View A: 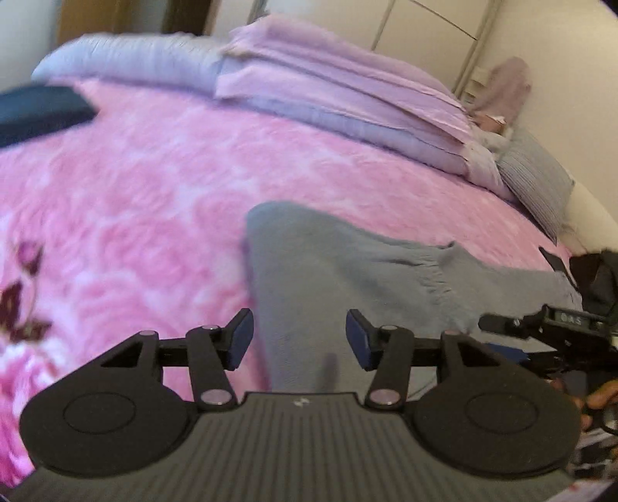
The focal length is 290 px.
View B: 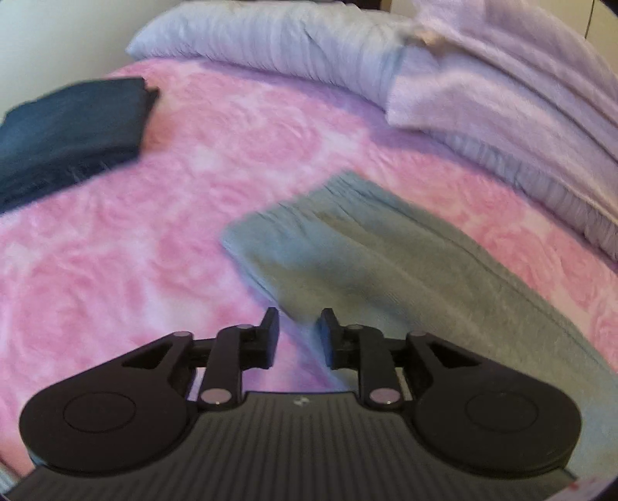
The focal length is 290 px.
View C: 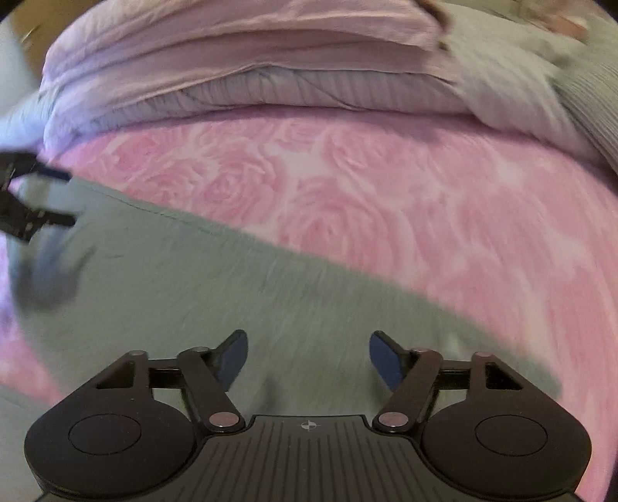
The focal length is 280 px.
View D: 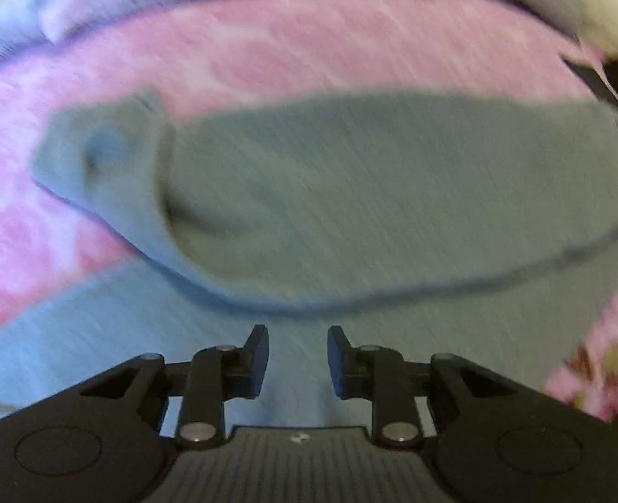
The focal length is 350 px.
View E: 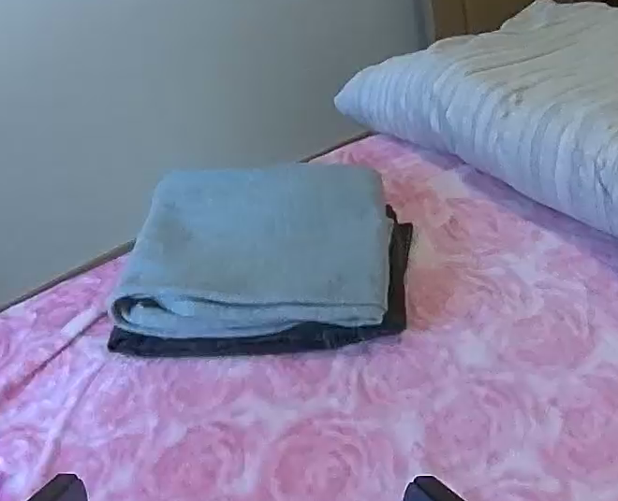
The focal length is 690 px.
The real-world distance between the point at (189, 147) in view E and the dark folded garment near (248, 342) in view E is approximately 1315 millimetres.
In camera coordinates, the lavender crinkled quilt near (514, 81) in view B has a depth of 234 millimetres.
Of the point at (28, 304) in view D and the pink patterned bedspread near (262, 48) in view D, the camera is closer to the point at (28, 304) in view D.
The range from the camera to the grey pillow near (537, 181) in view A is 837 millimetres.
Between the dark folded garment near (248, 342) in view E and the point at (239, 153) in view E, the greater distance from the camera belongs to the point at (239, 153) in view E.
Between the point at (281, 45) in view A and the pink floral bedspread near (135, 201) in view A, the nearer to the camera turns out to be the pink floral bedspread near (135, 201) in view A.
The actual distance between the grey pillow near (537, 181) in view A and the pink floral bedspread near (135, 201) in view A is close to 1239 millimetres.
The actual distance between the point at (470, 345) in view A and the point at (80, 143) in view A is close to 544 millimetres.
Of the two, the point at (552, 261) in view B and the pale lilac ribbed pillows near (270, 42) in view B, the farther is the pale lilac ribbed pillows near (270, 42) in view B.
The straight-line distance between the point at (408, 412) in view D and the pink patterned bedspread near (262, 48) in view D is 467 millimetres.
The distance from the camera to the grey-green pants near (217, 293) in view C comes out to 236 millimetres.
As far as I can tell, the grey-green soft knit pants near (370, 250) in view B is 211 millimetres from the camera.
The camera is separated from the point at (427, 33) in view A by 1616 millimetres.
